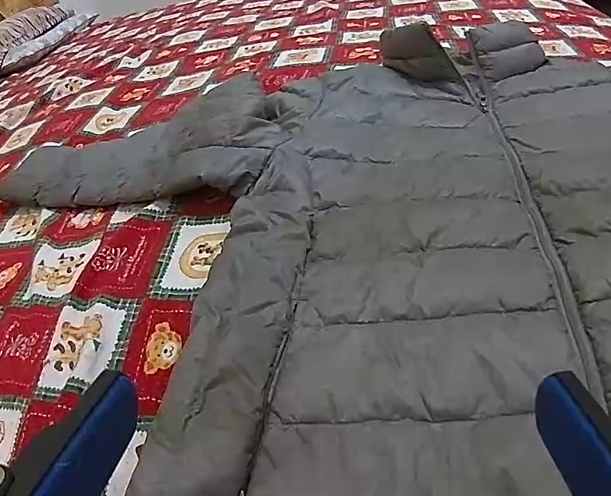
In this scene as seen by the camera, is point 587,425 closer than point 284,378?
Yes

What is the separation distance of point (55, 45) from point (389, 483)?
157.0 cm

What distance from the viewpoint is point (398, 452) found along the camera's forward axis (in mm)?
224

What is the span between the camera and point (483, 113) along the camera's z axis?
463mm

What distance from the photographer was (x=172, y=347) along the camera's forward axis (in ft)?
1.044

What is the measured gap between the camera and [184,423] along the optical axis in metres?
0.243

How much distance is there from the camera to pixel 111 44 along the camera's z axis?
3.709 ft

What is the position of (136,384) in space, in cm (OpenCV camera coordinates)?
(-11.3, 9.0, 29.7)

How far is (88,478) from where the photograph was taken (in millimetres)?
82

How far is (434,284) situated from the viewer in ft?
0.982

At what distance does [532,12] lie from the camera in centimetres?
77.4

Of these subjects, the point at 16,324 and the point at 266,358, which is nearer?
the point at 266,358

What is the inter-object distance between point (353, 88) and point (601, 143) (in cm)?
28.1

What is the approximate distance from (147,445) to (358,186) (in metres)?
0.256

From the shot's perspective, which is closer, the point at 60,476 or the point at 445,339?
the point at 60,476

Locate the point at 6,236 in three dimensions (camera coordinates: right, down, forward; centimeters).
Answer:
(-33.9, -1.1, 47.0)

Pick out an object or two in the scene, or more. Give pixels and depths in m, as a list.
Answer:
- red patterned bedspread [17, 314]: 0.367 m
- grey jacket [454, 291]: 0.293 m

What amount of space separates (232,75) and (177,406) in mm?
575
